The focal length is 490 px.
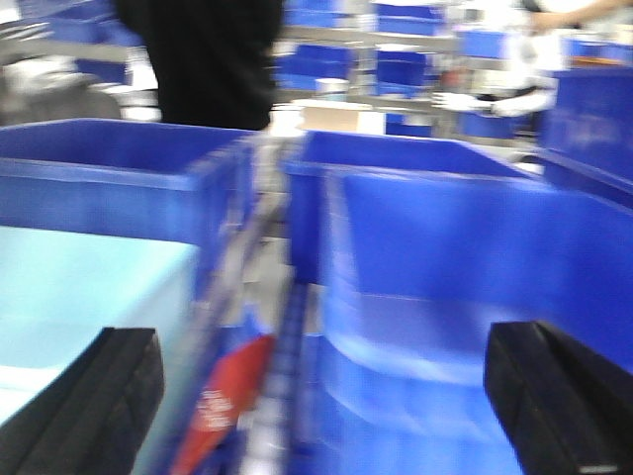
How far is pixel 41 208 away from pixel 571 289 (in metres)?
0.59

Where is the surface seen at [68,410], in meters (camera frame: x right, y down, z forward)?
(-0.045, 0.034, 0.089)

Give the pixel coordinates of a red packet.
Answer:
[223,406]

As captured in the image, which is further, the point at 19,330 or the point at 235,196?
the point at 235,196

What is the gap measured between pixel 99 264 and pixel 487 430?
40.0 cm

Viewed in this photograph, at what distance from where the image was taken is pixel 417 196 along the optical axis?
0.60 metres

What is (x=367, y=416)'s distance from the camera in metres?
0.24

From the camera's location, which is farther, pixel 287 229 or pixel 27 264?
pixel 287 229

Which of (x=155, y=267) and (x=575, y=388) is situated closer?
(x=575, y=388)

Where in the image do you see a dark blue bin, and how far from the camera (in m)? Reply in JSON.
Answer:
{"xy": [465, 298], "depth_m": 0.635}

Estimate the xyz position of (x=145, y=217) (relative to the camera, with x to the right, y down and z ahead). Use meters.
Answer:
(-0.183, -0.005, 0.529)

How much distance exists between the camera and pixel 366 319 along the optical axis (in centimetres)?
60.7

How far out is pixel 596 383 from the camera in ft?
0.29

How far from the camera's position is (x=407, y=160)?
917 mm

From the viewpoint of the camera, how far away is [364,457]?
0.25 meters

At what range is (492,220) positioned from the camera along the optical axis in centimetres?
59.5

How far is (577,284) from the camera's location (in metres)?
0.56

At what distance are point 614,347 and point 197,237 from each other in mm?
477

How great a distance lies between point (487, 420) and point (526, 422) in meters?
0.16
